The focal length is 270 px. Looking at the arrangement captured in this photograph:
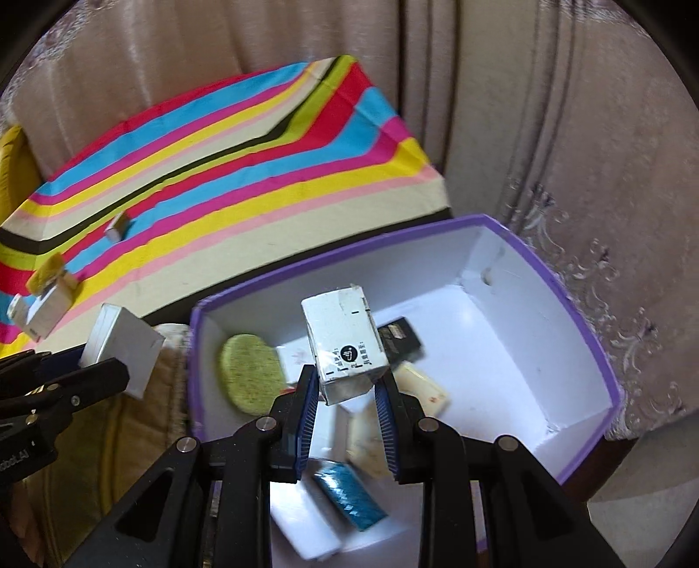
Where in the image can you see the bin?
(607, 367)

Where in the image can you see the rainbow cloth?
(262, 175)

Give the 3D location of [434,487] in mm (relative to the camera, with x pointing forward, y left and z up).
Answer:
(51, -22, -45)

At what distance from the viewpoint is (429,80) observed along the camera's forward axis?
440 millimetres

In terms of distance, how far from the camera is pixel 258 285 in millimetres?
211

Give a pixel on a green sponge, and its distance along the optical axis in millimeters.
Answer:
[251,376], 225 millimeters

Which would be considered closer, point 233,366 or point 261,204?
point 233,366

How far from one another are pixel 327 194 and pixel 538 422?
357 millimetres

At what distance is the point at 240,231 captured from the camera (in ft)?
0.860

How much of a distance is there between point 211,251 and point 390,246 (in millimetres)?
177

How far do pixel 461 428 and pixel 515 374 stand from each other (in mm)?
94

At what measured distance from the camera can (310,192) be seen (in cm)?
29.8

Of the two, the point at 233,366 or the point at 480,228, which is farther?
the point at 480,228

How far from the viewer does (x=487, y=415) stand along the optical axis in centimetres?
23.5

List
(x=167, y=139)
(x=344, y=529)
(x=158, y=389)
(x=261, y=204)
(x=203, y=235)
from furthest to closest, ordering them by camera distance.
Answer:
(x=167, y=139) → (x=261, y=204) → (x=203, y=235) → (x=344, y=529) → (x=158, y=389)

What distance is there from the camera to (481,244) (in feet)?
0.882

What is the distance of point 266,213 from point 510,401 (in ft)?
1.122

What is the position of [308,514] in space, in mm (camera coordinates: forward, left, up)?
(146, 25, -151)

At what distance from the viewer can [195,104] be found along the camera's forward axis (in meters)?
0.447

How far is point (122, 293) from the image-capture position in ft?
0.734

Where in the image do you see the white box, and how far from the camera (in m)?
(120, 352), 0.106 m
